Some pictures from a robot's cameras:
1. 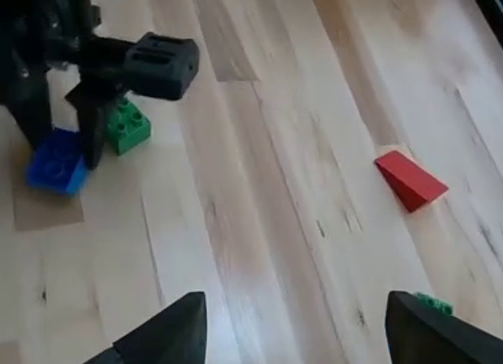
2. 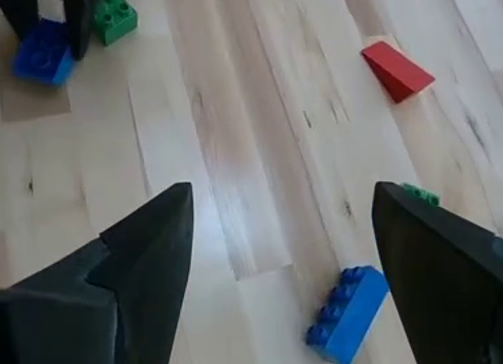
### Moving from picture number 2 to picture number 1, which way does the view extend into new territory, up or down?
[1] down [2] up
[2] up

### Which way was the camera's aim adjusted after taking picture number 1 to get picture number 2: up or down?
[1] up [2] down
[2] down

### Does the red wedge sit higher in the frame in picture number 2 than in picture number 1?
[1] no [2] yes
[2] yes

